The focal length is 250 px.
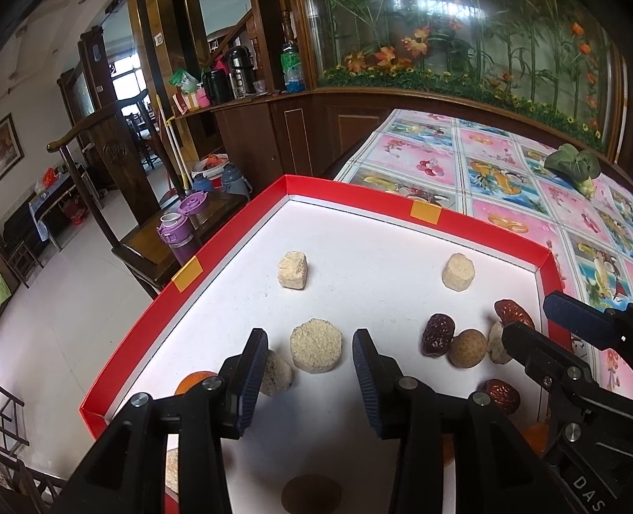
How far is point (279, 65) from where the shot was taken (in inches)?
44.99

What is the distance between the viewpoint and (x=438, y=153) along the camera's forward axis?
1.164 ft

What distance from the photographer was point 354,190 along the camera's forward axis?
0.712 ft

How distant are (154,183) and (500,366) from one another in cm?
329.1

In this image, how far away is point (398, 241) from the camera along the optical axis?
20.2 centimetres

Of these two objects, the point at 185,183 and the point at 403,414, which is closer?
the point at 403,414

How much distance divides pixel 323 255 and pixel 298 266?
3.7 centimetres

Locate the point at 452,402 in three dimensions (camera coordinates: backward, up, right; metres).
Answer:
(-0.063, -0.046, 0.044)

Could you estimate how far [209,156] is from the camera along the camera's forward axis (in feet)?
5.349

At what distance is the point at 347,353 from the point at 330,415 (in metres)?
0.038

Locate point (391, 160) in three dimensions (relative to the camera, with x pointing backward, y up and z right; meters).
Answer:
(-0.325, 0.134, 0.104)

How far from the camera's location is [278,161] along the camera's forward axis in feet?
4.672

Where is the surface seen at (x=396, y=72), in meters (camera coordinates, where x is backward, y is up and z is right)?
(-0.989, 0.942, 0.411)

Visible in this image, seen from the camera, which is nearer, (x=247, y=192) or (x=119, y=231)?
(x=247, y=192)

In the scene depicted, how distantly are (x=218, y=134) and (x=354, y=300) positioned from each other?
2111 mm

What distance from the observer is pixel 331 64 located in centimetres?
110.7

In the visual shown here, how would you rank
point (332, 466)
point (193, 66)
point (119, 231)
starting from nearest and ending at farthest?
point (332, 466), point (193, 66), point (119, 231)

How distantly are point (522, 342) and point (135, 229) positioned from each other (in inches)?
42.76

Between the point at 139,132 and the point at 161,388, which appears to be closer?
the point at 161,388

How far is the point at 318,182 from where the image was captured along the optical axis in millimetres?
229

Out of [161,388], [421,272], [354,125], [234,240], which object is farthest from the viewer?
[354,125]

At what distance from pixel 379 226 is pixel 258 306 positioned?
4.83 inches

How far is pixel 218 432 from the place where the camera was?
0.187 feet
